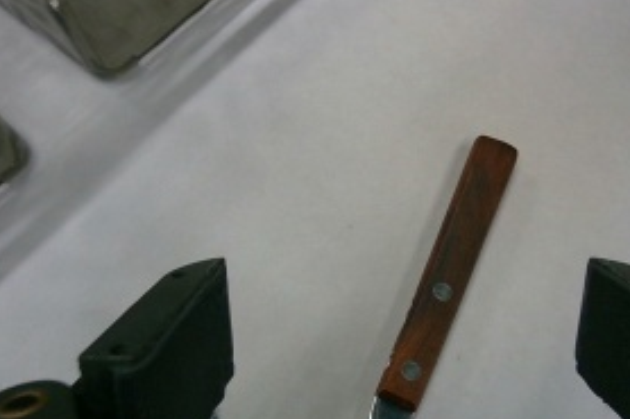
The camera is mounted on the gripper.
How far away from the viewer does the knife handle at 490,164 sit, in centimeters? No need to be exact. around 17 cm
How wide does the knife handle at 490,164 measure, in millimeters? around 15 mm
